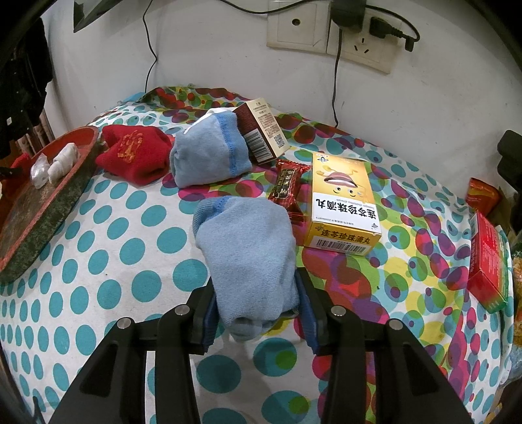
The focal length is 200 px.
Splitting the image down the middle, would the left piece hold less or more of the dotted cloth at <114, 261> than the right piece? more
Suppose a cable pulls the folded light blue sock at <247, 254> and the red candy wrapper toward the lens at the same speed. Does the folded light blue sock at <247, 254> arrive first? yes
